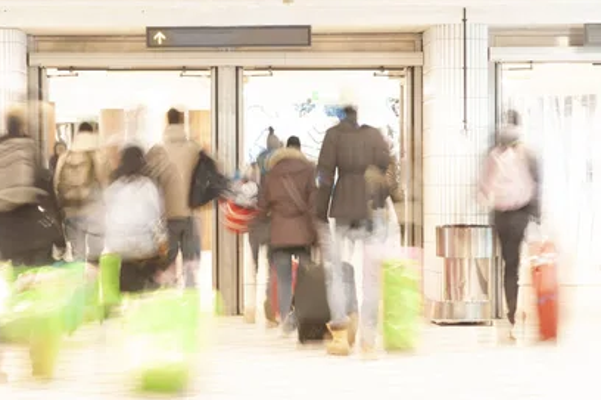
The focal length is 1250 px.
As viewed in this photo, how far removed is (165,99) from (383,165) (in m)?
5.35

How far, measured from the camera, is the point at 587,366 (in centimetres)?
888

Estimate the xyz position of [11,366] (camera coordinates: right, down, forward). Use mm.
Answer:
(-2061, 1191, 8792)

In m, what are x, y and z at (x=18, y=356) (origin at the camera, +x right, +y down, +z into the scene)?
(-2.13, 1.18, 9.31)

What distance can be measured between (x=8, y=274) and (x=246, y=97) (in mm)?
5335

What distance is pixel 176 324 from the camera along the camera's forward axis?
24.7ft

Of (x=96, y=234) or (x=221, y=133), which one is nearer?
(x=96, y=234)

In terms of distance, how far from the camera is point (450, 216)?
491 inches

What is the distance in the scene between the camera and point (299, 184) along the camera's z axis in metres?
9.73

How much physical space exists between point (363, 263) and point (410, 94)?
4.15 metres

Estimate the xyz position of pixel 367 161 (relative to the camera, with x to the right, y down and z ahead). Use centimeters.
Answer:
(49, -29, 915)

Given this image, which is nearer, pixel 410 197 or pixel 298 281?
pixel 298 281

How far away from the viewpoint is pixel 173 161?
10.5 meters

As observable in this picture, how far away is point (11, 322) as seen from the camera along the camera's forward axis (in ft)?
26.8

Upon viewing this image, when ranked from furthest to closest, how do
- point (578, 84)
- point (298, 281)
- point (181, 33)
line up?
1. point (578, 84)
2. point (181, 33)
3. point (298, 281)

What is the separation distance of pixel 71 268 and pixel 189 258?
64.6 inches

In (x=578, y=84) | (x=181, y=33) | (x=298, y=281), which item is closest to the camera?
(x=298, y=281)

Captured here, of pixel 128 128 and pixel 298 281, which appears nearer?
pixel 298 281

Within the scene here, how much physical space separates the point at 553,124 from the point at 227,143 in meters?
9.73

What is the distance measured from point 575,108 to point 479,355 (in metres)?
11.6

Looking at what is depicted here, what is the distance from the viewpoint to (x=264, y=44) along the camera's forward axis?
1226 cm

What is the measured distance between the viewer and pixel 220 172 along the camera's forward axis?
10.9m

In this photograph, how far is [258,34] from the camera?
12275 mm
